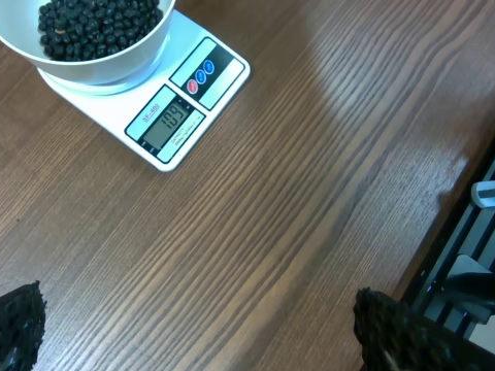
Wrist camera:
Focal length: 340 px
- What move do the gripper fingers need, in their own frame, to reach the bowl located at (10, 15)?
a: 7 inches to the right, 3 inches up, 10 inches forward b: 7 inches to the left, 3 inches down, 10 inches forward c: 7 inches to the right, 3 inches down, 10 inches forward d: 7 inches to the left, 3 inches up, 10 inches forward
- d
